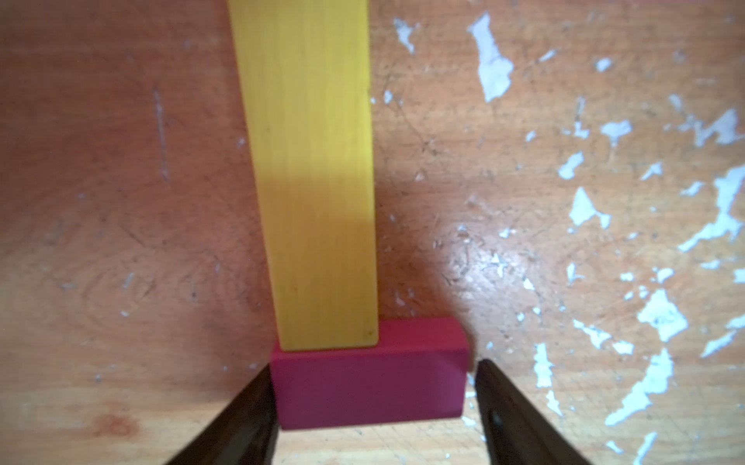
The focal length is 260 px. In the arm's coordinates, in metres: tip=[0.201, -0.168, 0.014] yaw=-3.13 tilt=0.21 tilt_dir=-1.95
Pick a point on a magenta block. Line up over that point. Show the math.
Magenta block: pixel (368, 374)
Where the gripper would land: (376, 372)
Offset right in the image ~ -0.004 m
Offset up in the image ~ 0.011 m
Image right, in the arm's axes = (cos(yaw), sin(yaw)) = (cos(-3.13), sin(-3.13)) = (-1.000, -0.012)
Image up, in the arm's axes = (-sin(yaw), cos(yaw)) = (0.012, -1.000)
Move = offset right * image right + offset up * image up = -0.004 * (-1.000, -0.012) + 0.011 * (0.012, -1.000) = (0.004, -0.011) m
New position = tip + move = (0.201, -0.168) + (0.004, -0.011) = (0.205, -0.179) m
Distance to move = sqrt(0.004**2 + (-0.011)**2) = 0.012 m
Lined up to begin with (within 0.02 m)? 0.012 < 0.02, so yes
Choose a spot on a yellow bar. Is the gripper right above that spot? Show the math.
Yellow bar: pixel (314, 172)
Where the gripper would land: (376, 372)
Offset right in the image ~ -0.016 m
Offset up in the image ~ 0.069 m
Image right, in the arm's axes = (cos(yaw), sin(yaw)) = (cos(-3.13), sin(-3.13)) = (-1.000, -0.012)
Image up, in the arm's axes = (-sin(yaw), cos(yaw)) = (0.012, -1.000)
Move = offset right * image right + offset up * image up = -0.016 * (-1.000, -0.012) + 0.069 * (0.012, -1.000) = (0.017, -0.069) m
New position = tip + move = (0.201, -0.168) + (0.017, -0.069) = (0.218, -0.237) m
Distance to move = sqrt(0.017**2 + (-0.069)**2) = 0.071 m
Lined up (within 0.02 m)? 0.071 >= 0.02, so no
